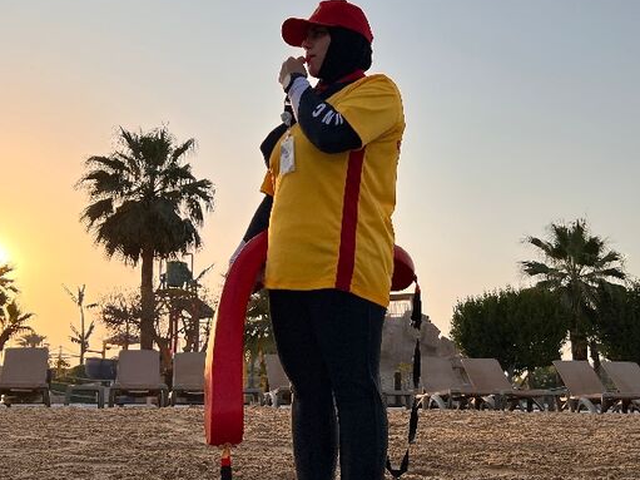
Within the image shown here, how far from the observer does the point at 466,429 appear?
7.69 m

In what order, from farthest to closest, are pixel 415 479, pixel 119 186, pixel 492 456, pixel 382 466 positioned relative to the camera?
pixel 119 186 > pixel 492 456 > pixel 415 479 > pixel 382 466

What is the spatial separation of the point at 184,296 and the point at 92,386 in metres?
26.5

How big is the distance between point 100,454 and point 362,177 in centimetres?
302

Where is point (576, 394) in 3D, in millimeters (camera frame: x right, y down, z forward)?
(4495, 2698, 17067)

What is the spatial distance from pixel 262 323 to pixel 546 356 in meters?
12.3

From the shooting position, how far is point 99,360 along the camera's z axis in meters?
37.4

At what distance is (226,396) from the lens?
2.73 metres

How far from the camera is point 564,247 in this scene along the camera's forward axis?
41.2 m

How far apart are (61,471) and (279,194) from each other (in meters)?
2.22

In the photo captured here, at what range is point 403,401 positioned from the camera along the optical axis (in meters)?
18.6

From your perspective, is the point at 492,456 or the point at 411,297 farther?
the point at 492,456

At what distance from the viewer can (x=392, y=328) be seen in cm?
4759

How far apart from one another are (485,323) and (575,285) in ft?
13.3

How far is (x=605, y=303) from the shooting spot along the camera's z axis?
134ft

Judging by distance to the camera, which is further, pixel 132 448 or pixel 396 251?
pixel 132 448

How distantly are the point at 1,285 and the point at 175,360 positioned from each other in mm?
41835

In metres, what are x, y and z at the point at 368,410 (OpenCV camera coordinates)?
(0.13, 0.46, 2.62)

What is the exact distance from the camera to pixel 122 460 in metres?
4.81

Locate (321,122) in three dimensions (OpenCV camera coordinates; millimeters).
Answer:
(3, -316, 2607)

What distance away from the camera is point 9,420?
300 inches

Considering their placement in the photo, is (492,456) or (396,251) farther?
(492,456)

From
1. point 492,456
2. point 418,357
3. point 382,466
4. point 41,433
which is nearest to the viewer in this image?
point 382,466
